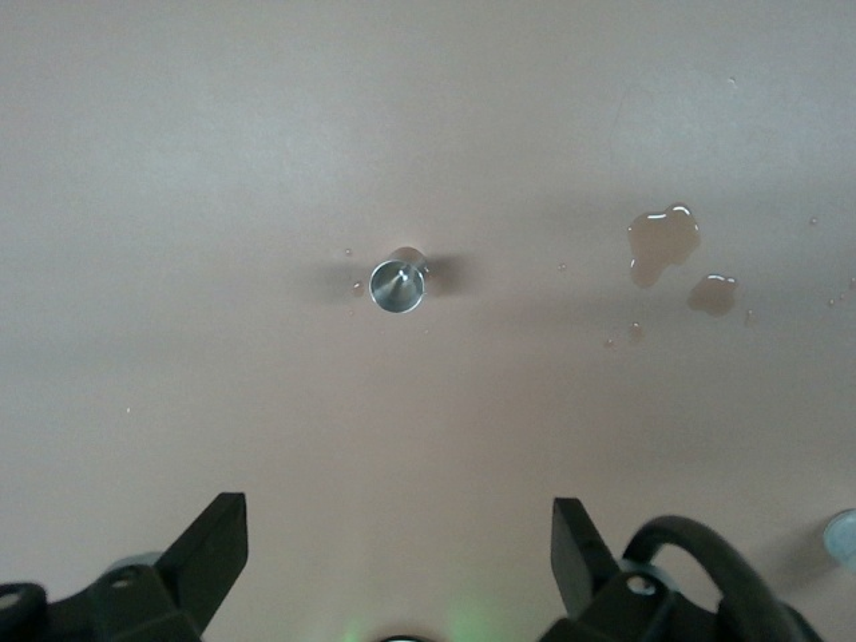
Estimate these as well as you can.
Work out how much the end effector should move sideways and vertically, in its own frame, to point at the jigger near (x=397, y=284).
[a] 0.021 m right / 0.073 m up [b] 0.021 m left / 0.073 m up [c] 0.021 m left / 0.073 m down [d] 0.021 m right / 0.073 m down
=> b
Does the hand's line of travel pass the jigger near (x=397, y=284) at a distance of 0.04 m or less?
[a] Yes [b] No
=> b
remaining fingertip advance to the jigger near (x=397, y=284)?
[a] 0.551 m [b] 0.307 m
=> b
